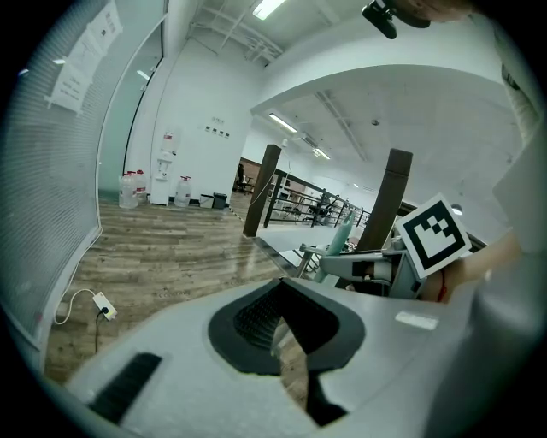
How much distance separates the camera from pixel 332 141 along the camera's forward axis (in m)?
4.75

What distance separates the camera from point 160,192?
5.399 feet

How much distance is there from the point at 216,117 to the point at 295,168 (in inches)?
192.77

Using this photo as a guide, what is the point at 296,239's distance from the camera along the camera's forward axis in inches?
100.05

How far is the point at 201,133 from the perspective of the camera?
188.6 centimetres

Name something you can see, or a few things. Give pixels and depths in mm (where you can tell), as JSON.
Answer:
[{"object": "broom", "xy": [345, 230], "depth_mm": 200}, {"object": "power strip", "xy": [102, 305]}]

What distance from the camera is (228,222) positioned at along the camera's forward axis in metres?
2.04

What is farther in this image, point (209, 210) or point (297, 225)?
point (297, 225)

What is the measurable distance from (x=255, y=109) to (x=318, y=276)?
2975 millimetres

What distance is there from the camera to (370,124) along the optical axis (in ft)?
9.27

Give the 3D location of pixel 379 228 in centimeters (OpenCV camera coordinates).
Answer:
(59.6, 7.8, 63.8)

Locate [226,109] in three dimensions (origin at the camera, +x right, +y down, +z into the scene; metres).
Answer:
(-0.965, -2.010, 1.958)

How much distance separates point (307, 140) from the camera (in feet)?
14.96

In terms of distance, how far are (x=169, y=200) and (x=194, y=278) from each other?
1.91 m

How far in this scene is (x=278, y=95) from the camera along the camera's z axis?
5.073ft

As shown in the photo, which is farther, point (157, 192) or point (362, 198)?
point (362, 198)

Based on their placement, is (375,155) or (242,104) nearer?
(242,104)

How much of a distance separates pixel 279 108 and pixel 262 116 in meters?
0.93
